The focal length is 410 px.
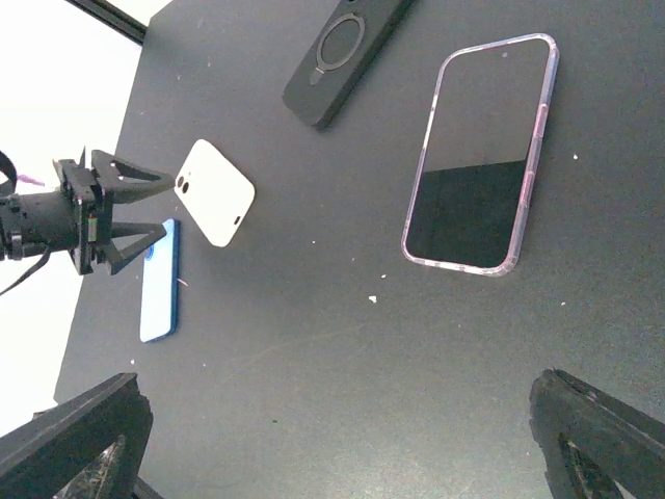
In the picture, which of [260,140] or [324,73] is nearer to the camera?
[324,73]

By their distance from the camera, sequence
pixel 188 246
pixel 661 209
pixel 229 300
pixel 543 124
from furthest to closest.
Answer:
pixel 188 246 → pixel 229 300 → pixel 543 124 → pixel 661 209

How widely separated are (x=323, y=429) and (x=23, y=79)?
0.753 metres

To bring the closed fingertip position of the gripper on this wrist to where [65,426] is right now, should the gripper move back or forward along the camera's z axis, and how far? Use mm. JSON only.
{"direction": "back", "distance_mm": 28}

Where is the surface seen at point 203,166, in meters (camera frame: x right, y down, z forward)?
(-0.150, -0.101, 0.487)

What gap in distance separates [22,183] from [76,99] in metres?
0.179

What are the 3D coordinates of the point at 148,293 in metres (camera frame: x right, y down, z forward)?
(-0.224, 0.053, 0.503)

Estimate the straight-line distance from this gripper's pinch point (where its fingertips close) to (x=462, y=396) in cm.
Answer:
16.9

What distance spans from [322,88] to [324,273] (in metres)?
0.169

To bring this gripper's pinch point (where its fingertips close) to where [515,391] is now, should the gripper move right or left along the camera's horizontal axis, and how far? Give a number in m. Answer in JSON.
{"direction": "right", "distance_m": 0.099}

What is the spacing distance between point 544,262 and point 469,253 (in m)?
0.041

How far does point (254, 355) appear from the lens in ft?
1.194

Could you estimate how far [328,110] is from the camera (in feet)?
1.175

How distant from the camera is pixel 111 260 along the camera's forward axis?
420 mm

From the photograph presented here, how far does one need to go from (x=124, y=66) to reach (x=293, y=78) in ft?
1.849

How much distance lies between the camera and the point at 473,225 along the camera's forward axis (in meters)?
0.247

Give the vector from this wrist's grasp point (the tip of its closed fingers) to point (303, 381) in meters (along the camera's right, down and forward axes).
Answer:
(-0.022, 0.069, 0.224)

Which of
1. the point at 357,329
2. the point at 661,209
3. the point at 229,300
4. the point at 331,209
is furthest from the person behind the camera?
the point at 229,300

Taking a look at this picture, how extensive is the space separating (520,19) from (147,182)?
0.346m

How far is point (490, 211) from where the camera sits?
0.242 m

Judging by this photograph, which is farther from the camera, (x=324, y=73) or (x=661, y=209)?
(x=324, y=73)

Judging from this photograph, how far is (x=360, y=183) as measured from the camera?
0.327 m

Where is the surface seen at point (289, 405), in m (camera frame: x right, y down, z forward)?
(-0.031, 0.124, 0.324)

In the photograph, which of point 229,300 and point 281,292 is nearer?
point 281,292

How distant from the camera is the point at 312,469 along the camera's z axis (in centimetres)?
29.6

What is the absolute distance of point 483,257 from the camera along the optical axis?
239 millimetres

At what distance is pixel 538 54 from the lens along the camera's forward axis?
0.795ft
